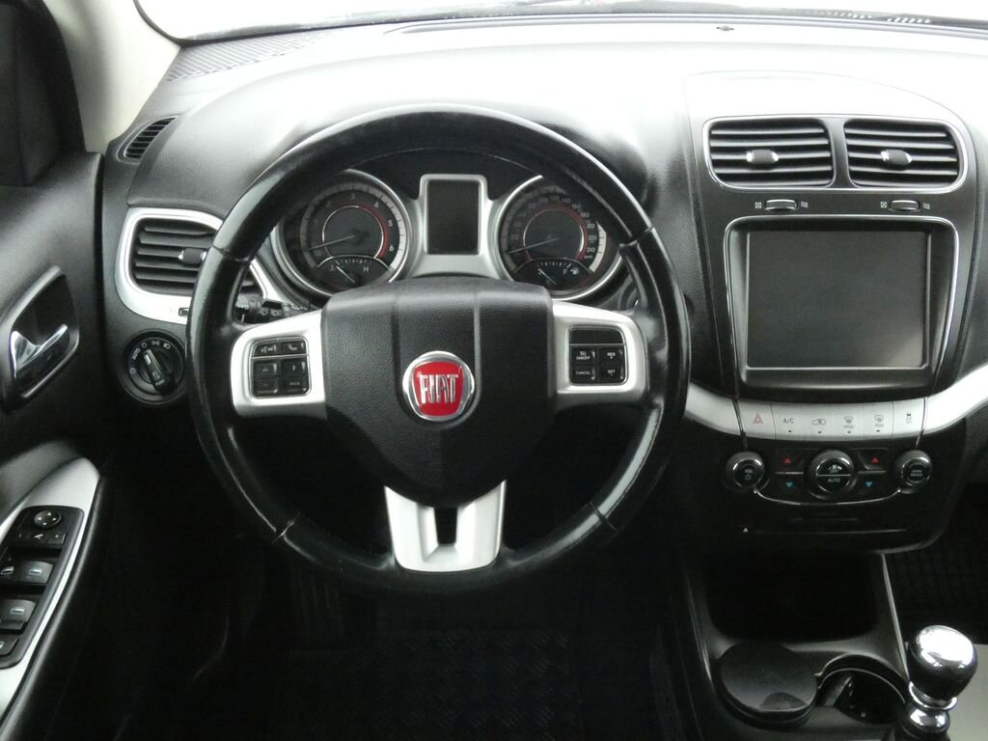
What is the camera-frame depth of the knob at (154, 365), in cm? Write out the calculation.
Edges: (154, 333), (154, 397)
Actual size parallel to the image plane ≈ 6.1 cm
Size in pixels = 397 - 333 = 64 px
Focal length ≈ 1000 px
Depth = focal length * actual size / size in pixels = 1000 * 6.1 / 64 = 95.3 cm
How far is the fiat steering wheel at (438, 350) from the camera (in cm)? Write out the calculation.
Edges: (188, 350), (691, 350)
Actual size parallel to the image plane ≈ 39.6 cm
Size in pixels = 691 - 188 = 503 px
Depth = focal length * actual size / size in pixels = 1000 * 39.6 / 503 = 78.7 cm
